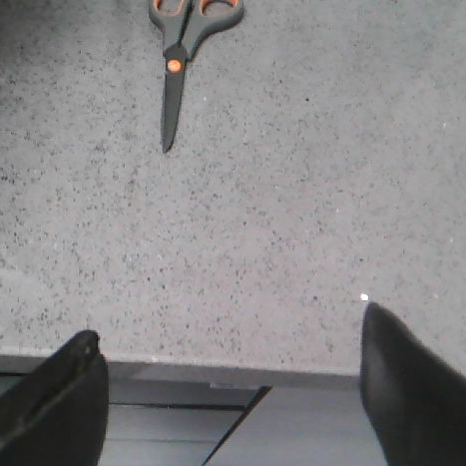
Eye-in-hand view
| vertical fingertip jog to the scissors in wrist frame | 8.3 cm up |
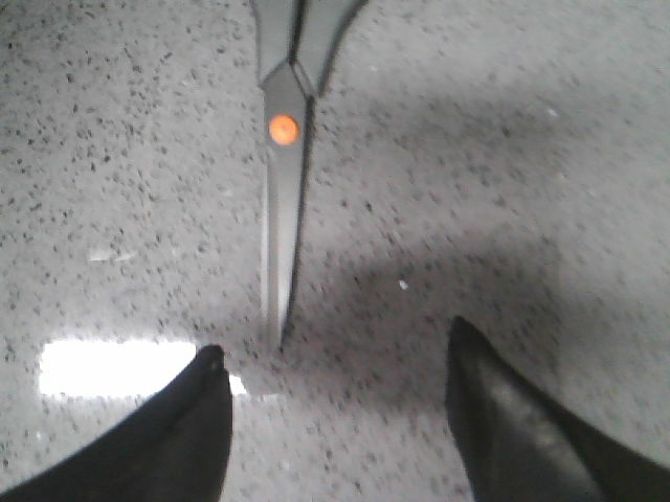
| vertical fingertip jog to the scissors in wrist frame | 7.5 cm up |
